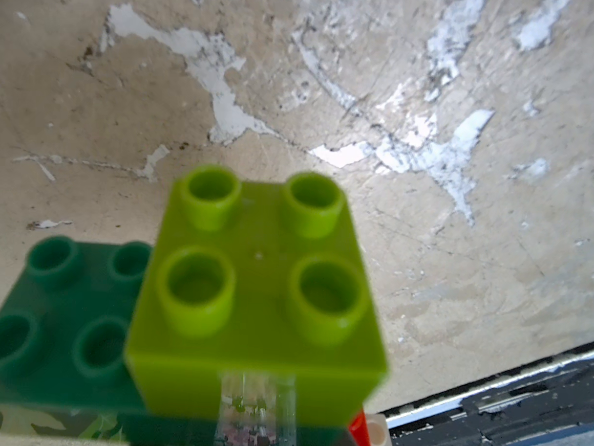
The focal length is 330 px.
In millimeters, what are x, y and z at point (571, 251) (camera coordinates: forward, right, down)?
(155, 109, 10)

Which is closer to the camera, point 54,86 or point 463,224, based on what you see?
point 54,86

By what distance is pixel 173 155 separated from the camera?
0.11 metres

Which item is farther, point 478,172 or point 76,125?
point 478,172

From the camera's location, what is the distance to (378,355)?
0.04 m

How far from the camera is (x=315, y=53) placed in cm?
10.2

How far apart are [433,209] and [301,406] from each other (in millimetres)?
105

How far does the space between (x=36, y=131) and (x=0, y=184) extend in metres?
0.03

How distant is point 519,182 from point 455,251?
3.3 centimetres

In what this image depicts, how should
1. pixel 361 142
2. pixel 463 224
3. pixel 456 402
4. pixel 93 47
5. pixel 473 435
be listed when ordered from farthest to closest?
pixel 473 435
pixel 456 402
pixel 463 224
pixel 361 142
pixel 93 47

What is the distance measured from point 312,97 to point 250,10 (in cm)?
3.1

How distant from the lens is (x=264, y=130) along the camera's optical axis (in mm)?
112

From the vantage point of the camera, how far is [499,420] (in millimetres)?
219

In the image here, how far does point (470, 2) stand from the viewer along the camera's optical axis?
10.1cm

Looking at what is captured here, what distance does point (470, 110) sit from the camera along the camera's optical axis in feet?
0.39

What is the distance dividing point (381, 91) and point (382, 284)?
0.08 meters

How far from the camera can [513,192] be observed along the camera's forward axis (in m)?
0.14

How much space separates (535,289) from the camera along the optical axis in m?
0.17

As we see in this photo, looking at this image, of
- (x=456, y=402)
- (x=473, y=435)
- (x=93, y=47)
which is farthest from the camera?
(x=473, y=435)

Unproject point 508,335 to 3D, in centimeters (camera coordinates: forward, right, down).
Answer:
(18.1, 10.0, 5.1)

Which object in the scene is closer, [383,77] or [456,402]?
[383,77]

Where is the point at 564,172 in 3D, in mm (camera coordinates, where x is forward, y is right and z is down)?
(135, 94, -17)

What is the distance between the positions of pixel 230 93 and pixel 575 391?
0.23 meters
